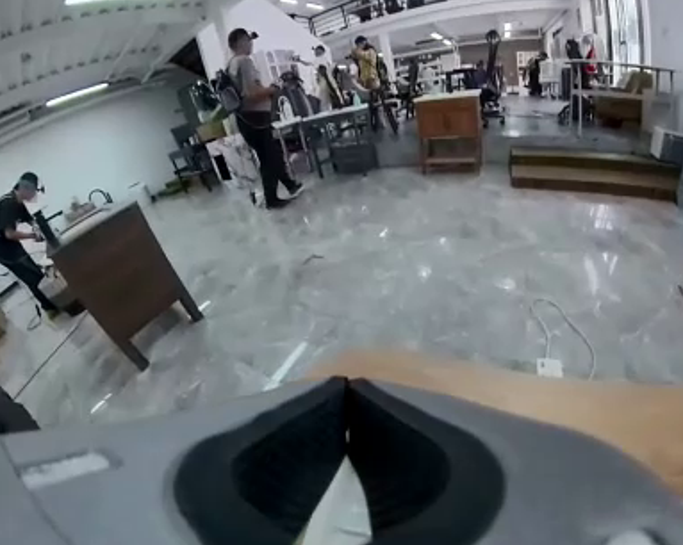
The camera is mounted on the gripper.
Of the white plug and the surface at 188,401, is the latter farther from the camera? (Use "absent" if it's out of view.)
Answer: Yes
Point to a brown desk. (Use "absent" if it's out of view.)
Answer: 125,268
